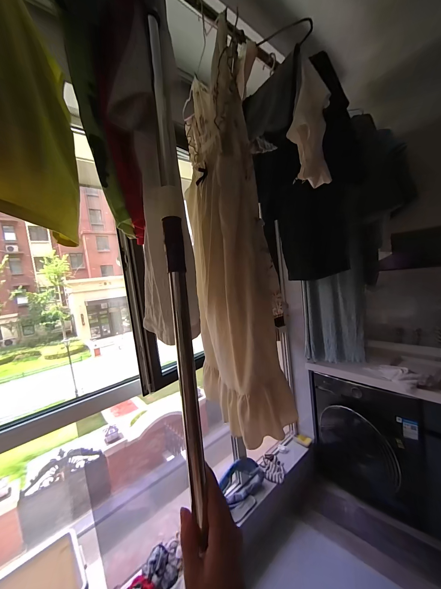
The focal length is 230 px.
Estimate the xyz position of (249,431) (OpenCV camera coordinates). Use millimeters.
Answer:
(73, 345, 572)

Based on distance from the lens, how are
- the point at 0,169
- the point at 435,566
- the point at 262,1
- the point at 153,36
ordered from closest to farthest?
the point at 0,169
the point at 153,36
the point at 262,1
the point at 435,566

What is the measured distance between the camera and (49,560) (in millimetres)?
862

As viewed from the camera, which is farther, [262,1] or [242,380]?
[262,1]

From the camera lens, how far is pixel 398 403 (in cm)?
128.6

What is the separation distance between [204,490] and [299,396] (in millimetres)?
1735

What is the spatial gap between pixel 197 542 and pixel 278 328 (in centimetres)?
153.5

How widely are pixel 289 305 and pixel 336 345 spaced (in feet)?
2.29

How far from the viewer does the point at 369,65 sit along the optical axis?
108.6cm

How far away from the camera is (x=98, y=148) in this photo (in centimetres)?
33.7

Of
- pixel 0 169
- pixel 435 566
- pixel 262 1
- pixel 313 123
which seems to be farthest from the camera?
pixel 435 566

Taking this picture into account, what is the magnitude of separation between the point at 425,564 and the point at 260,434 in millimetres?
1394

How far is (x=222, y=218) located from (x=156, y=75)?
10.85 inches

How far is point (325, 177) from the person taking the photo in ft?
1.94

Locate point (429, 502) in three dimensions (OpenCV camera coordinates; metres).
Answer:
(1.042, 1.035, 1.132)

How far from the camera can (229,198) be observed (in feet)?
1.74

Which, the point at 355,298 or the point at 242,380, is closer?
the point at 242,380

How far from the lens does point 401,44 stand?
996 mm

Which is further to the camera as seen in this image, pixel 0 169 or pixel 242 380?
pixel 242 380

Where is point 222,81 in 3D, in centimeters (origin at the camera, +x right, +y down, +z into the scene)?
(0.6, -49.0, 52.5)

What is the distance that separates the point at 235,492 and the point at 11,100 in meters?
1.87

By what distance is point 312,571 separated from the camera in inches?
46.78

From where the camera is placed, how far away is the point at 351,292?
98.4 cm
